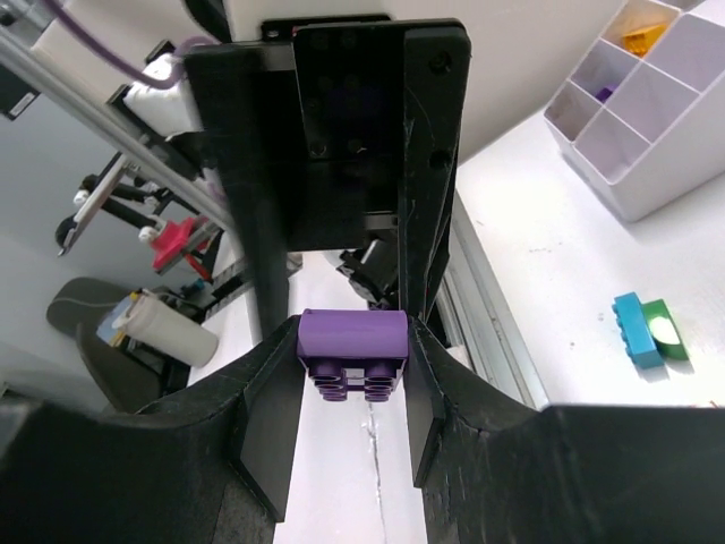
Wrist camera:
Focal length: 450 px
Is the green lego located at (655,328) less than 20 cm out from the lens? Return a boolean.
False
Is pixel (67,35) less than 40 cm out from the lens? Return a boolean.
False
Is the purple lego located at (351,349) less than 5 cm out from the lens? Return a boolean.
False
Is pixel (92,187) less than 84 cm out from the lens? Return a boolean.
False
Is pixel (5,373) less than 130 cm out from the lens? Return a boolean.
False
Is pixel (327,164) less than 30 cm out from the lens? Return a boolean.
True
